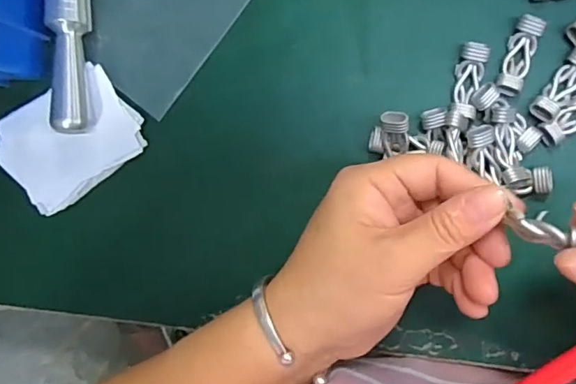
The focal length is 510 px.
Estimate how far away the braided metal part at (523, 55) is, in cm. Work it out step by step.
Edge pixels: (533, 15), (503, 95)
Real size ≈ 4.9 cm
Size in pixels = √((533 − 503)² + (95 − 15)²) = 85 px
Distance from the camera = focal length × real size / size in pixels = 510 × 4.9 / 85 = 29.4 cm
